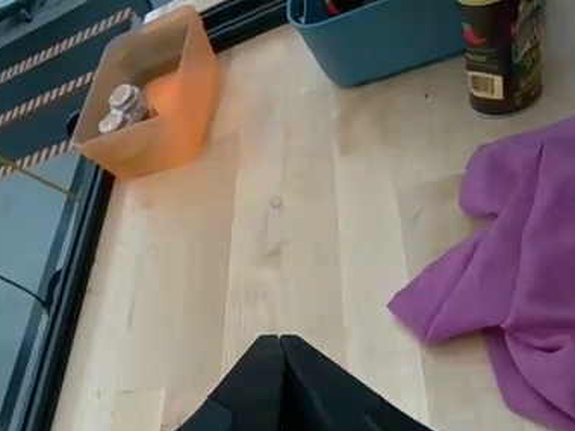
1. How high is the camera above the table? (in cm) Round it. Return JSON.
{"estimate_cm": 30}
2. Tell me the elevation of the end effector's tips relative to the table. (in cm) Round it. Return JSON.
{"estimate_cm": 20}
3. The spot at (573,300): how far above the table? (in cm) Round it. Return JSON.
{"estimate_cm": 3}
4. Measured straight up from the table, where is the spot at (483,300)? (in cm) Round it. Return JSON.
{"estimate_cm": 3}
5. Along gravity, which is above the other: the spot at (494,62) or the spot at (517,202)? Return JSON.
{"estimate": "spot at (494,62)"}
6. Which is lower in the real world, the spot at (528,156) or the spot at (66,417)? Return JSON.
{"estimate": "spot at (66,417)"}
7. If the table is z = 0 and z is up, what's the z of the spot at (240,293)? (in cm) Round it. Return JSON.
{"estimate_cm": 0}
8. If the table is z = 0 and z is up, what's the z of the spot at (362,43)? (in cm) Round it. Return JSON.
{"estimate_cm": 5}
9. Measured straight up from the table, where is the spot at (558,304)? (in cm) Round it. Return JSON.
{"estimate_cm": 4}
